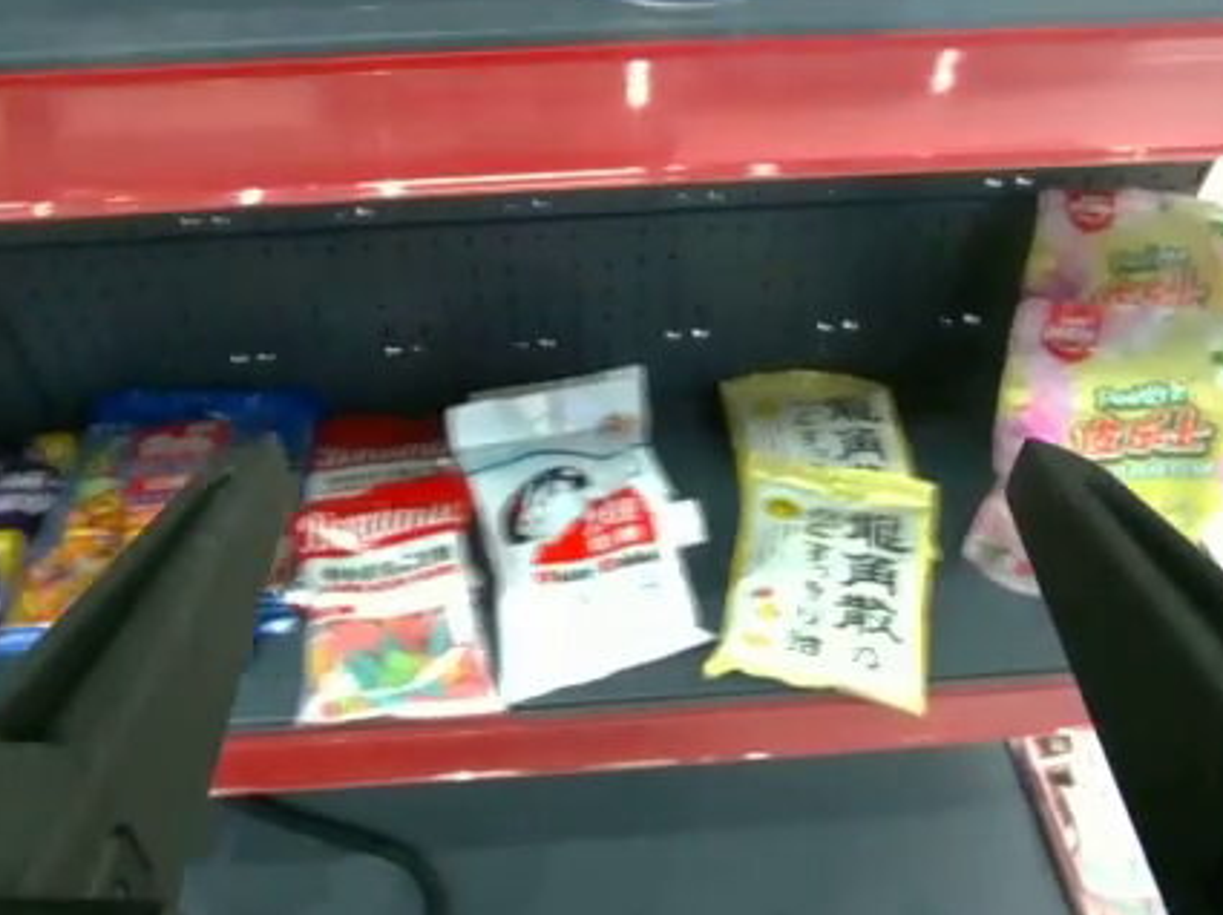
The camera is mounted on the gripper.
**In a left-right flipped copy of this picture, which side would the white packet at pixel x=576, y=530 be on relative to the yellow packet at pixel x=824, y=530, right or left?**
Right.

**Pulling the yellow packet at pixel x=824, y=530 toward the side edge of the photo it's farthest from: left or right?**
Left.

